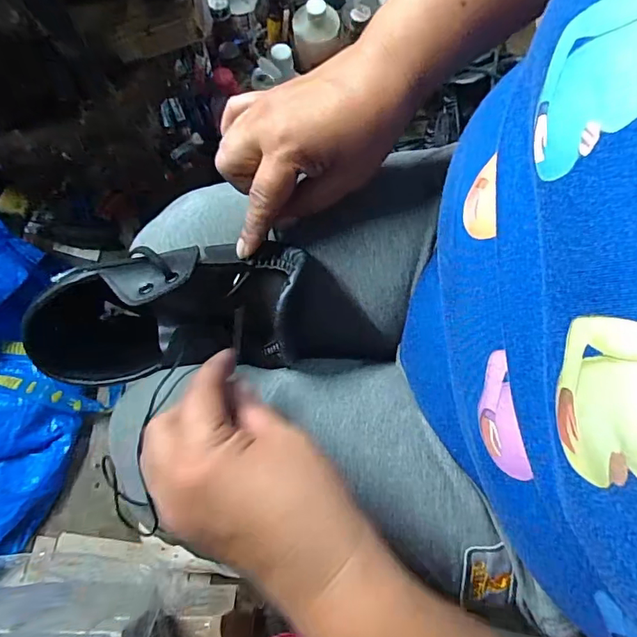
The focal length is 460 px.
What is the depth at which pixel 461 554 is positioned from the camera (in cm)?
26.8

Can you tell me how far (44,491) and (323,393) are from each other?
0.56 meters

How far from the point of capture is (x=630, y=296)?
12.7 cm

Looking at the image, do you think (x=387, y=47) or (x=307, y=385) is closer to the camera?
(x=387, y=47)

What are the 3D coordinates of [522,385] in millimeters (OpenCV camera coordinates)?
(80, 27, 183)

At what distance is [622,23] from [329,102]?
0.15m

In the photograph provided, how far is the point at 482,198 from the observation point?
21.3 cm

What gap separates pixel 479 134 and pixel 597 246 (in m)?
0.12

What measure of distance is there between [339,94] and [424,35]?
0.176 ft

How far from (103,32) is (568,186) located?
51.9 centimetres

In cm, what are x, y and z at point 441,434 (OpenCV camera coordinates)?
(7.5, 7.1, 28.2)

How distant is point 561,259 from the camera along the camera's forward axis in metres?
0.15

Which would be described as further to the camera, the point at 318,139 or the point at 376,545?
the point at 318,139

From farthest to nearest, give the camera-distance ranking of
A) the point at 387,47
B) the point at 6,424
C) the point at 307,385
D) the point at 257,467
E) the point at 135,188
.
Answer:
the point at 135,188
the point at 6,424
the point at 307,385
the point at 387,47
the point at 257,467

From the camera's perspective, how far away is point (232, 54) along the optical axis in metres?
0.67

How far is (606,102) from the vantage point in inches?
5.44

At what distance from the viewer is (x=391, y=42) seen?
25.4 cm

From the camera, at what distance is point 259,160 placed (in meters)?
0.28

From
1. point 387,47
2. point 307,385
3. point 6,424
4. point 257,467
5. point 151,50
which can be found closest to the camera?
point 257,467

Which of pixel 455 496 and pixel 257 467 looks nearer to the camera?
pixel 257 467

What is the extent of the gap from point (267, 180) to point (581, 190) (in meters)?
0.17

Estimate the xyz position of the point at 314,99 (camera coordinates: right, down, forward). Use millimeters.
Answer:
(-2, -123, 261)

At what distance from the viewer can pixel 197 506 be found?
0.20 m
